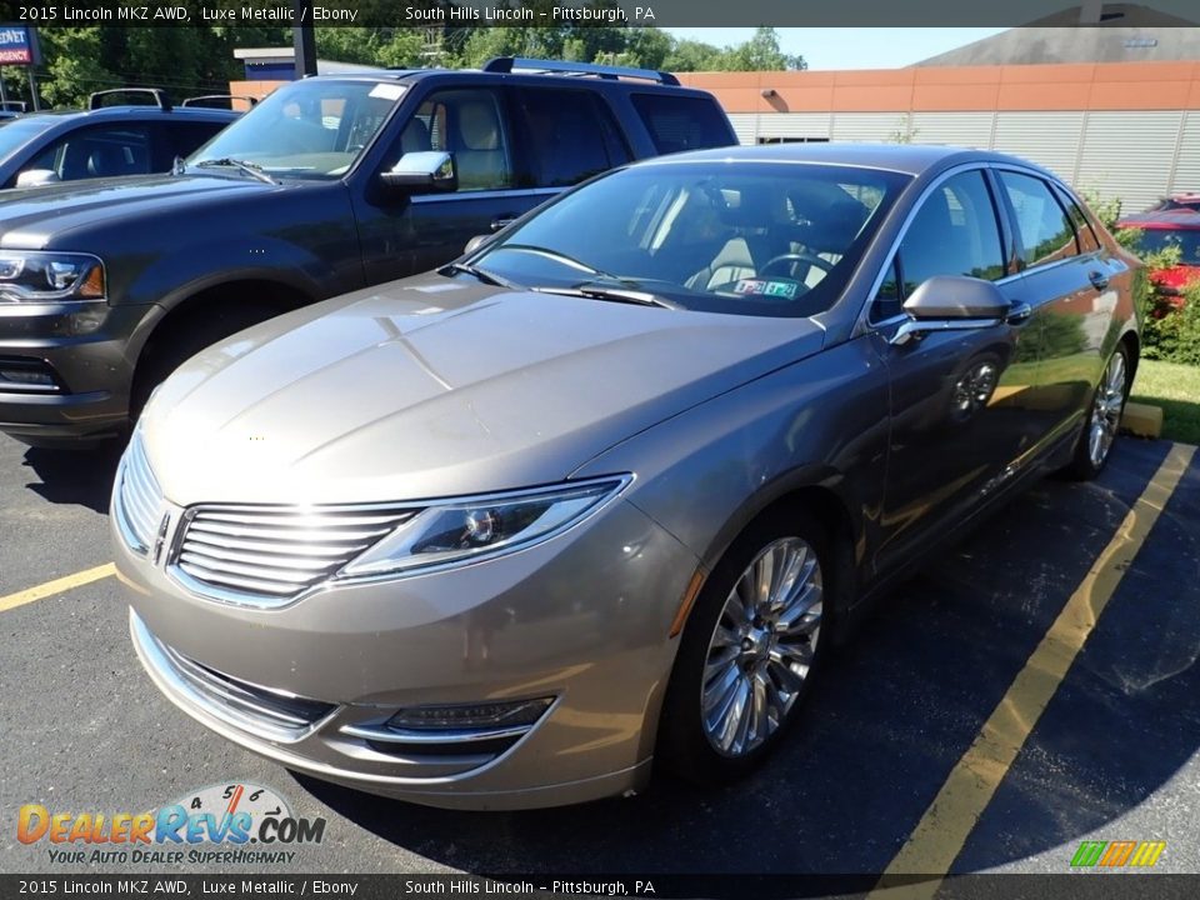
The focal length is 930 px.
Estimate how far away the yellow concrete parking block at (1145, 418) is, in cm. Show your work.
Opposite edges: (1122, 420), (1163, 420)
True size ≈ 27.1 cm
Size in the image = 1163 - 1122 = 41 px
Depth = focal length · true size / size in the image = 930 · 27.1 / 41 = 614.7 cm
